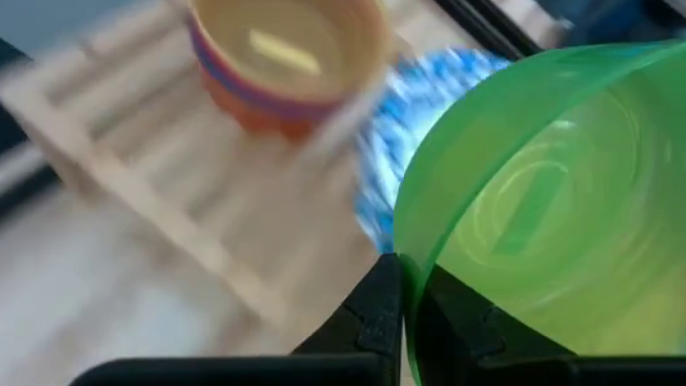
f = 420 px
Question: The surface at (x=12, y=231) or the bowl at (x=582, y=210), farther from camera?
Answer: That would be the surface at (x=12, y=231).

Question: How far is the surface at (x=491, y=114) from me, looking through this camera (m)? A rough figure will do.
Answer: The camera is 0.10 metres from the surface at (x=491, y=114).

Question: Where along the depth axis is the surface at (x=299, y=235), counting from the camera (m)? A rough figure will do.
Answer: Around 0.30 metres.

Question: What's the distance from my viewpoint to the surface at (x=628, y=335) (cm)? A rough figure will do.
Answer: The camera is 14 centimetres from the surface at (x=628, y=335).

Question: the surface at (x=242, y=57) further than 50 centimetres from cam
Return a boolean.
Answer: false

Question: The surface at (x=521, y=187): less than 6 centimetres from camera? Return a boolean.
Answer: false

